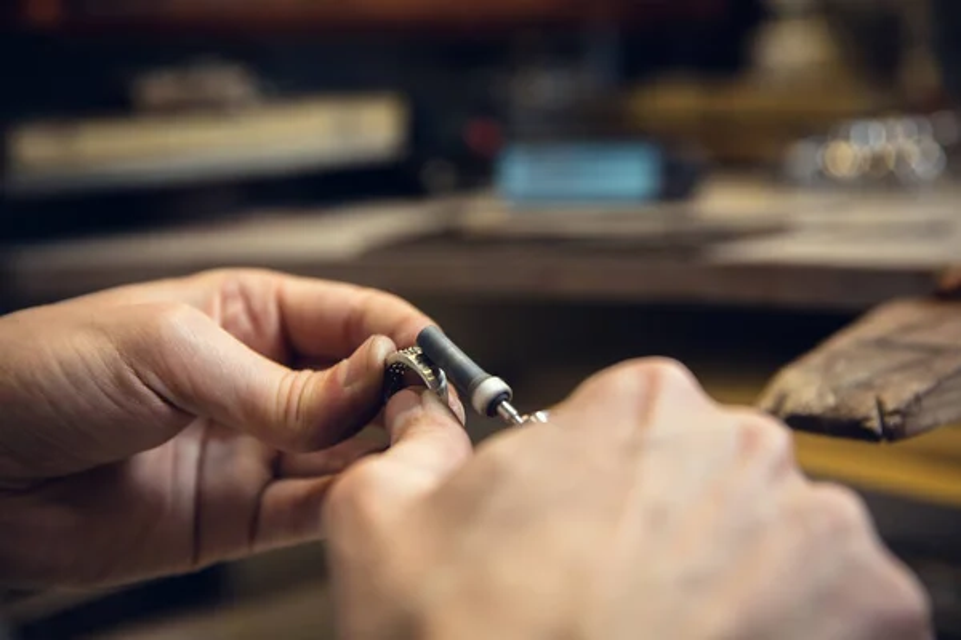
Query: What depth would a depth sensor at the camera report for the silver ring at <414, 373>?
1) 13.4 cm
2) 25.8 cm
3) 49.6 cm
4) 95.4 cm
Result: 3
